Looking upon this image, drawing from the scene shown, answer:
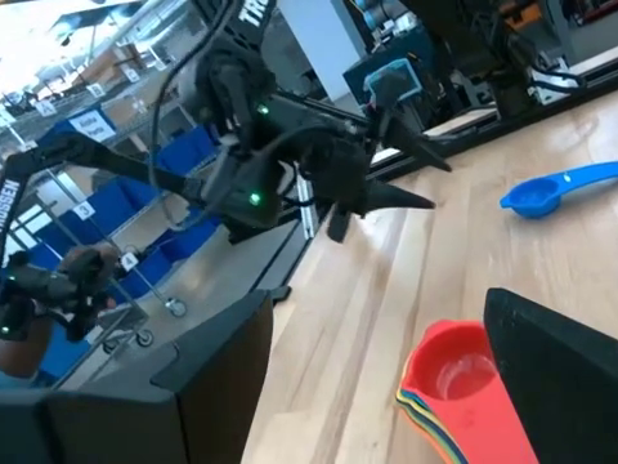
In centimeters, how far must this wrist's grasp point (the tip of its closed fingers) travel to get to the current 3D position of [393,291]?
35.1

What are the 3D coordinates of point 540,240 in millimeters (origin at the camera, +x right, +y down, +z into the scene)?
(220, 8, 380)

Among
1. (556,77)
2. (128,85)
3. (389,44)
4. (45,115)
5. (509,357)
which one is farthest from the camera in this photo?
(128,85)

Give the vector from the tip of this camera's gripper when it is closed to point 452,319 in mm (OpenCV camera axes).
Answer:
(111, 58, 255)

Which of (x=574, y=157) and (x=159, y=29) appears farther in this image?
(x=159, y=29)

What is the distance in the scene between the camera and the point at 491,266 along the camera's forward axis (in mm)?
389

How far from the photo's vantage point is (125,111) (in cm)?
328.8

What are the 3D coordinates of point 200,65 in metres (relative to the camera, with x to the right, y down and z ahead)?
(-0.093, -0.143, 0.364)

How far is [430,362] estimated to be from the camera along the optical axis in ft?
0.834

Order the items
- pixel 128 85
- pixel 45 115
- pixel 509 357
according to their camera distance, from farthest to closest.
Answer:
pixel 128 85 > pixel 45 115 > pixel 509 357

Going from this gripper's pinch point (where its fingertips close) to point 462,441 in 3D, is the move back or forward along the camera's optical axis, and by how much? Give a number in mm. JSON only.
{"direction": "forward", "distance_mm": 94}

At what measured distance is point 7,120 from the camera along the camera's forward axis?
2.578 m

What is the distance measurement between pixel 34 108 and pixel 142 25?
2.202 meters

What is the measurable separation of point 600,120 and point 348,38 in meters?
4.151

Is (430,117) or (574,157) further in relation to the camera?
(430,117)

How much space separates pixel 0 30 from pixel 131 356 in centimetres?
312.2

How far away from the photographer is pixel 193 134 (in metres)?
3.565

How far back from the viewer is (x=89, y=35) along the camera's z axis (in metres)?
4.150

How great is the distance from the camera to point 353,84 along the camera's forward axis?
8.395ft

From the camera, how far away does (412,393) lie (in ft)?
0.779

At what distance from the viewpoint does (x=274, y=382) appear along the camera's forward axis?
17.26 inches

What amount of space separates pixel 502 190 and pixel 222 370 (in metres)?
0.490

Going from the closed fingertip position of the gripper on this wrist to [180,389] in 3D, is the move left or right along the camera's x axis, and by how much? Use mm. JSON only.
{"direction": "left", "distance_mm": 36}

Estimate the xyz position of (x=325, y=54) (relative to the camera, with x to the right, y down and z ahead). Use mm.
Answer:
(177, -1862, 4374)

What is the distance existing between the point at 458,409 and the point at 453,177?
433 mm

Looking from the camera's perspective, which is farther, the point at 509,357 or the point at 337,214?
the point at 337,214

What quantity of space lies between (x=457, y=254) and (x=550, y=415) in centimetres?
37.8
